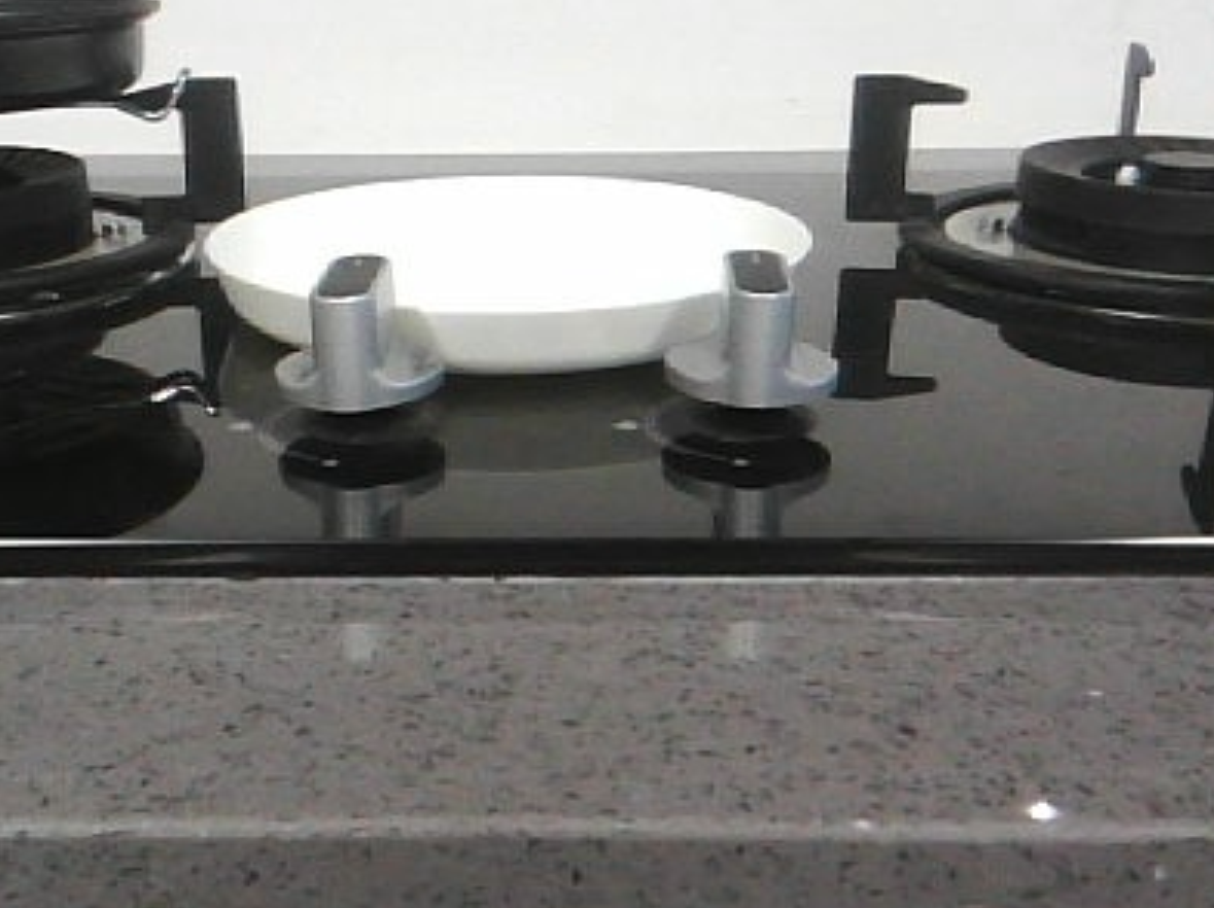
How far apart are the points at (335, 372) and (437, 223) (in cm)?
21.6
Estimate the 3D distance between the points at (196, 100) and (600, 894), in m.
0.377
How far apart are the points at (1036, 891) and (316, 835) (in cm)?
11.1
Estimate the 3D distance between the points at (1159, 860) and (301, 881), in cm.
13.1
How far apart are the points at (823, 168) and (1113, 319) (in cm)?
35.3
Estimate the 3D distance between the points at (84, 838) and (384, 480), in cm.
14.6
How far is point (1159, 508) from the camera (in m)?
0.855
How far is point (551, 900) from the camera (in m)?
0.237
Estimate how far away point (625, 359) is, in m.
0.399
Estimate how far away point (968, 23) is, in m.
0.762
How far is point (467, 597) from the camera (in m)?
0.310
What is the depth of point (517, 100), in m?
0.777
